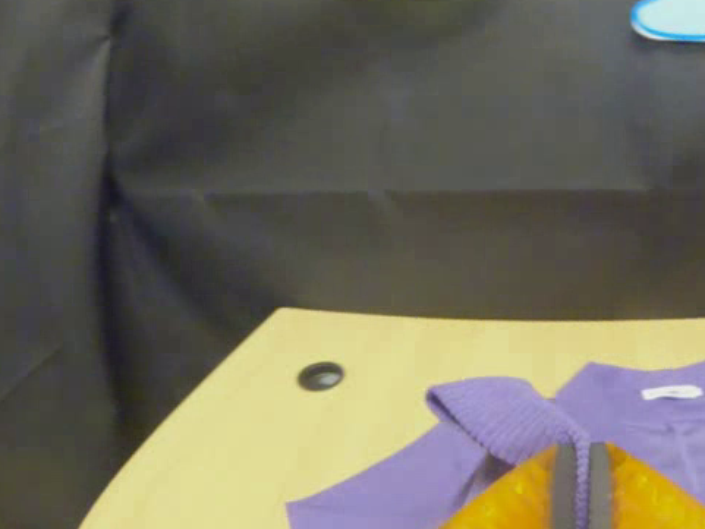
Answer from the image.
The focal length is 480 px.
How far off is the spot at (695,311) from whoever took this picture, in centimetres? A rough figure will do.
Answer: 47 cm
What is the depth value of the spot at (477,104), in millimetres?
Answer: 489 mm
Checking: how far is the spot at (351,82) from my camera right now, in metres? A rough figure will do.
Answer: 0.56 m
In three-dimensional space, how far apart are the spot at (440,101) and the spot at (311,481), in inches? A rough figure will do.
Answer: 18 in
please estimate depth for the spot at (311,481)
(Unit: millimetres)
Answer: 376 mm
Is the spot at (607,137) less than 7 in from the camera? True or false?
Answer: false
